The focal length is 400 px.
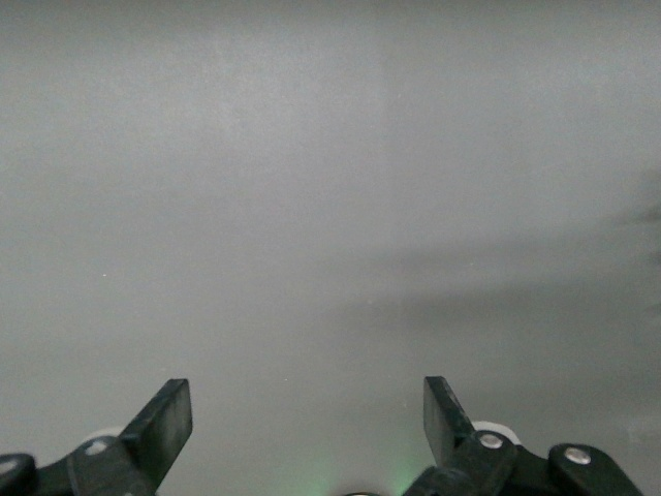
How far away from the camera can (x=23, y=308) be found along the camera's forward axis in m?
0.612

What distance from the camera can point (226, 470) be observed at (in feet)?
2.205

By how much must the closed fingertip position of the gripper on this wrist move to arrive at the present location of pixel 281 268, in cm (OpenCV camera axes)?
(-6.6, -3.9, 42.6)

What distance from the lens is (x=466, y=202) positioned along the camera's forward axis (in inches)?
22.14

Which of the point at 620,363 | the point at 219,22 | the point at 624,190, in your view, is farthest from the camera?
the point at 620,363

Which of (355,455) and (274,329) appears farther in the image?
(355,455)

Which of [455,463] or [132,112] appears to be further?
[132,112]

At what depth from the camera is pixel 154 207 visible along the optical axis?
0.572m

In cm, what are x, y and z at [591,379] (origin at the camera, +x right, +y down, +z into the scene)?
(40.3, 19.9, 62.1)

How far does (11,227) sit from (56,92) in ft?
0.688

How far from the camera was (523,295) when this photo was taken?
59.2cm

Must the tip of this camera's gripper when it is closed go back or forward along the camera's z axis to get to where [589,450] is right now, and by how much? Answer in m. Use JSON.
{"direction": "back", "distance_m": 0.068}

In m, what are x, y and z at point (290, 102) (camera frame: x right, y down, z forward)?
(-0.058, -0.201, 0.537)

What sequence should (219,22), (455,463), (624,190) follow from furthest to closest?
(624,190) > (219,22) > (455,463)

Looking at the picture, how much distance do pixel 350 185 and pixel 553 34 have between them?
32.4cm

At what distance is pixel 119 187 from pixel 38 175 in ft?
0.380

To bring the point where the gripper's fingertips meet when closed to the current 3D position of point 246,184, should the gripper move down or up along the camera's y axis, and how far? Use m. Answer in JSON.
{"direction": "up", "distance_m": 0.158}

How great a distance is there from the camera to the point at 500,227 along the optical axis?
22.44 inches

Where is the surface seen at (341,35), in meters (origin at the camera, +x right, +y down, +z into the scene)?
(0.010, -0.281, 0.517)

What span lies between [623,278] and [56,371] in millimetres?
885

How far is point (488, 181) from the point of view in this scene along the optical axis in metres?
0.556

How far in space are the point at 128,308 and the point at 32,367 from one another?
0.644 feet

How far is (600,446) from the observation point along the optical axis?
2.124ft

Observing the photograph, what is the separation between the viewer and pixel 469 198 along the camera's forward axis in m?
0.562

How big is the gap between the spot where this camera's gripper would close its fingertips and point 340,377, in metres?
0.484

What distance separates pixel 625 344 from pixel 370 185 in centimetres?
46.2

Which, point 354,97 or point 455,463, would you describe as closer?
point 455,463
